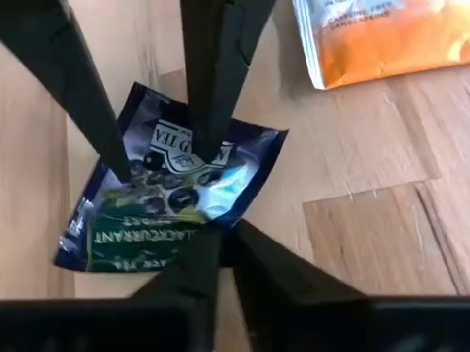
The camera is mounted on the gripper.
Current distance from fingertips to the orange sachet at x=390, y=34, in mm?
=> 77 millimeters.
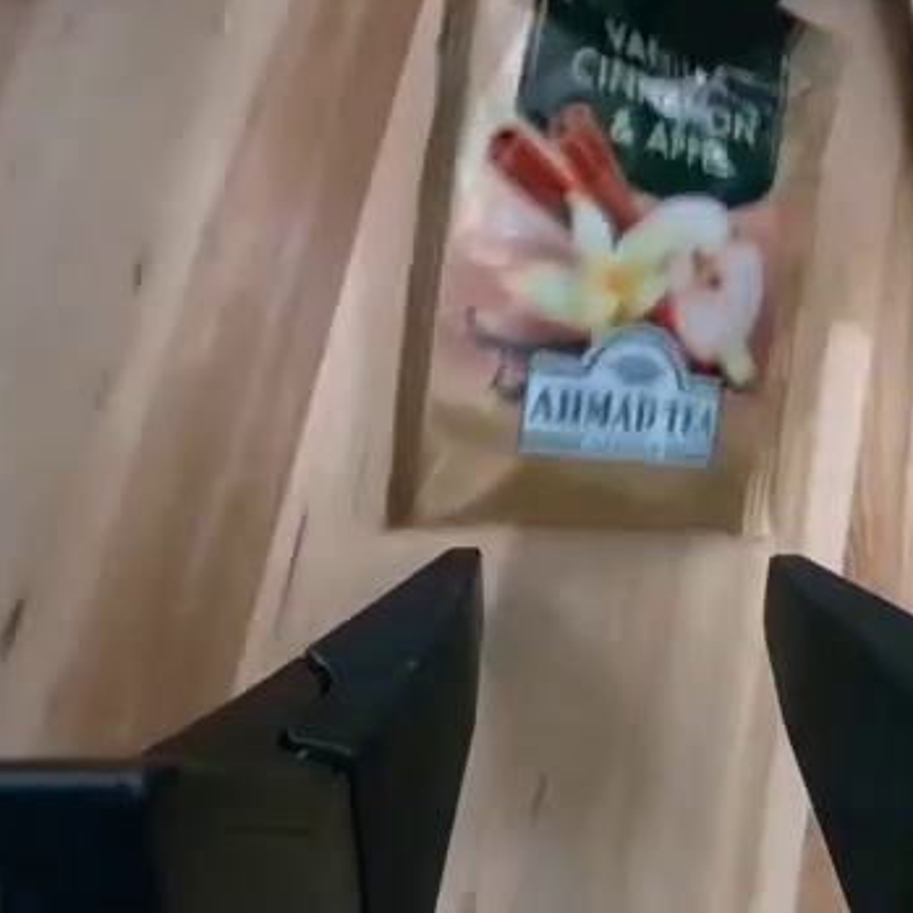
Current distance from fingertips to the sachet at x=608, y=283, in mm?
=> 41 millimeters.
